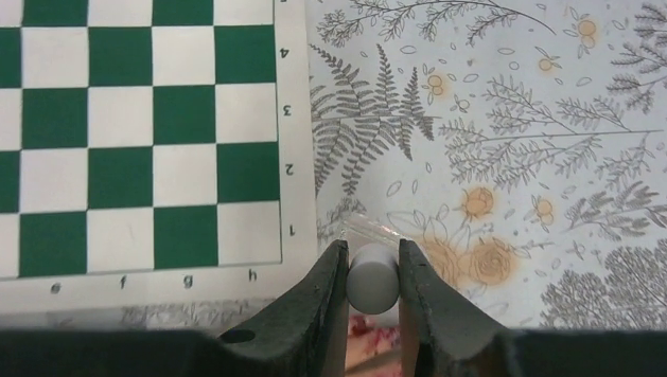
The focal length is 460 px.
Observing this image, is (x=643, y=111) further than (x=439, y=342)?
Yes

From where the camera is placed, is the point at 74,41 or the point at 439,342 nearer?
the point at 439,342

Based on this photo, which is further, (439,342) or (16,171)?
(16,171)

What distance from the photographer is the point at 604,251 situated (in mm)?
286

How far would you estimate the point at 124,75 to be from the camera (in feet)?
0.950

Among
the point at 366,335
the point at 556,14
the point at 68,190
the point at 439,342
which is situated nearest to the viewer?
the point at 439,342

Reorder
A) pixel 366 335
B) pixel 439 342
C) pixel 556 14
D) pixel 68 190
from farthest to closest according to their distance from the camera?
pixel 556 14 → pixel 68 190 → pixel 366 335 → pixel 439 342

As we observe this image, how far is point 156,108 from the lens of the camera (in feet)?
0.945

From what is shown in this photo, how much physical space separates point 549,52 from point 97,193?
0.990 ft

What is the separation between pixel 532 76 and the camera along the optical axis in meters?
0.298

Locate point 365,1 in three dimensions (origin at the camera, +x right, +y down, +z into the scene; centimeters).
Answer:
(2.1, -12.2, 30.0)

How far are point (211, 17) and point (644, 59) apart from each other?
294 millimetres

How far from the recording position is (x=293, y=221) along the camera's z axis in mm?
283

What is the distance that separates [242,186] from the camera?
0.284 m

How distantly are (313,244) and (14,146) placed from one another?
7.20 inches

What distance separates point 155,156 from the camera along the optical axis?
0.934 feet

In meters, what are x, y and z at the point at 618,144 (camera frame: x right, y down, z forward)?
(0.194, -0.030, 0.295)

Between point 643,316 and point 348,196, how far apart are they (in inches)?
8.29

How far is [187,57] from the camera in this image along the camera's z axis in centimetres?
29.2

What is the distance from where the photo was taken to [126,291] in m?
0.275

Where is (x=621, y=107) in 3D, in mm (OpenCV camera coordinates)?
(198, -56, 298)

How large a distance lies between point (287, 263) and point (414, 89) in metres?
0.136

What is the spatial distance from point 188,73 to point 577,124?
254 mm
